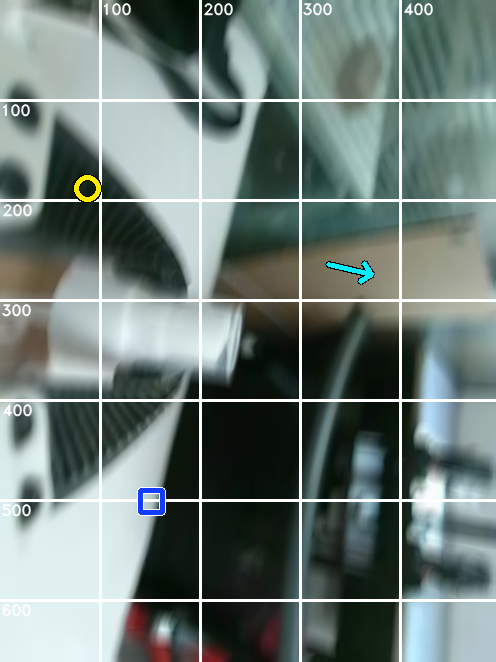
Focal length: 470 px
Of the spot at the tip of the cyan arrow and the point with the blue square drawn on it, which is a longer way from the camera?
The spot at the tip of the cyan arrow.
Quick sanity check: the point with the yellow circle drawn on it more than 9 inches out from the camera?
No.
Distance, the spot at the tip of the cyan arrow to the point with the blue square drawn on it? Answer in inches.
32.6 inches.
